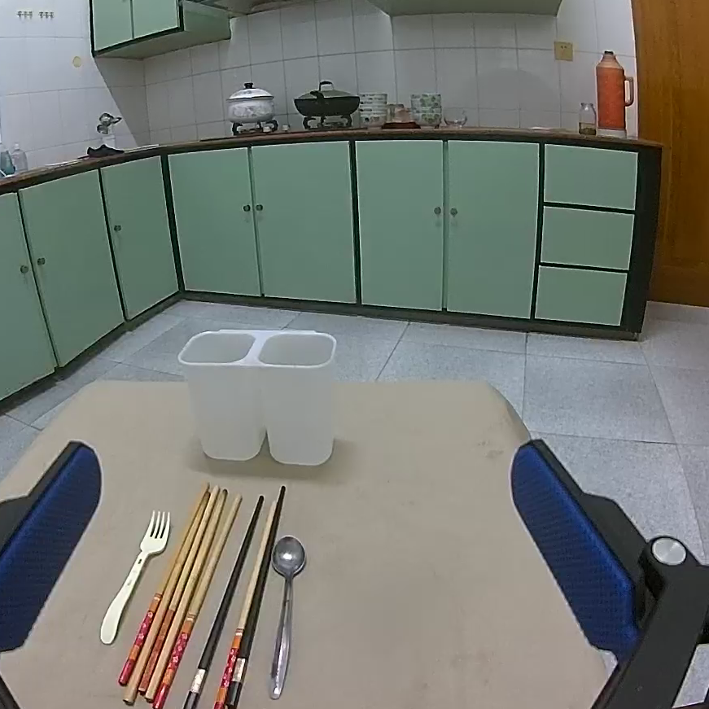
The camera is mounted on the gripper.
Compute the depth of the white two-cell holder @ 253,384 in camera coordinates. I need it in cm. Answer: It's about 47.2 centimetres away.
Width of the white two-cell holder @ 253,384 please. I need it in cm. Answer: Somewhere near 14.2 centimetres.
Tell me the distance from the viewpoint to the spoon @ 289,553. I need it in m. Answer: I'd estimate 0.388 metres.
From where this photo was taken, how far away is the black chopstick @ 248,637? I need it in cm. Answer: 30.8 centimetres.
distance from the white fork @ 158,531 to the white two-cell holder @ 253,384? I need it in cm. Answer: Looks like 17.0 centimetres.
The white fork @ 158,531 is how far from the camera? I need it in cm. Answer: About 42.1 centimetres.
